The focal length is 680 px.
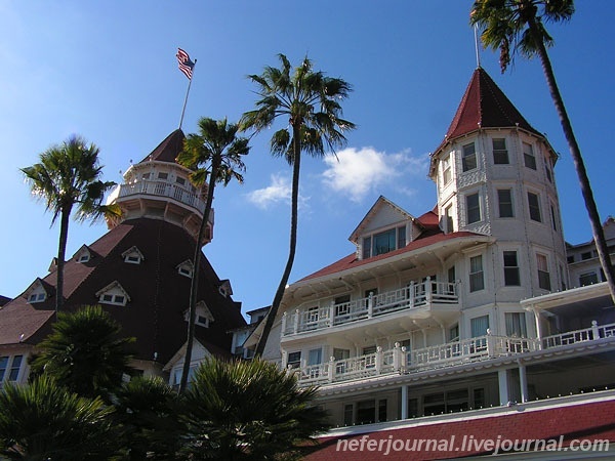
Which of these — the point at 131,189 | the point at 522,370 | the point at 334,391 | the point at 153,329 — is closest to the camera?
the point at 522,370

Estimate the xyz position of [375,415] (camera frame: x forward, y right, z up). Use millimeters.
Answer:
(28484, 2870, -7789)

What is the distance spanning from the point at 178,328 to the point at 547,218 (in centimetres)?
2368

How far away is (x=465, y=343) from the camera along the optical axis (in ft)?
87.7

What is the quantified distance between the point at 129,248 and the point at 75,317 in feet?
69.3

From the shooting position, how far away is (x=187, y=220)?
53.3 m

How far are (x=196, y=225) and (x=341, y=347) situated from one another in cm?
2568

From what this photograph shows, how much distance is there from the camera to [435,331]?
28.8 meters

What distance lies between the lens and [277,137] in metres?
32.0

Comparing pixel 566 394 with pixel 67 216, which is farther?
pixel 67 216

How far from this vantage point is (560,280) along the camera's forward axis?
2827 cm

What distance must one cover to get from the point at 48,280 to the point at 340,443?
27955 mm

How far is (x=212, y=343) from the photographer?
43.8m

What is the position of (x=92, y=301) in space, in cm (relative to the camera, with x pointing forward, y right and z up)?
(4153, -1318, -437)

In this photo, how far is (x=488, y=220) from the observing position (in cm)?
2902

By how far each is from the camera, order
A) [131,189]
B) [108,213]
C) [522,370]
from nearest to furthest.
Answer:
1. [522,370]
2. [108,213]
3. [131,189]

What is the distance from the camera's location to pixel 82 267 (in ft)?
147

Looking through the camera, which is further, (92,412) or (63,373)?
(63,373)

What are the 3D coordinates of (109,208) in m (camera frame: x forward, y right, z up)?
(34.44, -10.10, 1.12)

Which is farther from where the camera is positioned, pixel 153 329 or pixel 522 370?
pixel 153 329

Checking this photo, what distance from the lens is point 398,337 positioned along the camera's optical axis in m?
30.0

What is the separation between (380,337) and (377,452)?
9.04 meters

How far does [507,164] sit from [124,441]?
19.8m
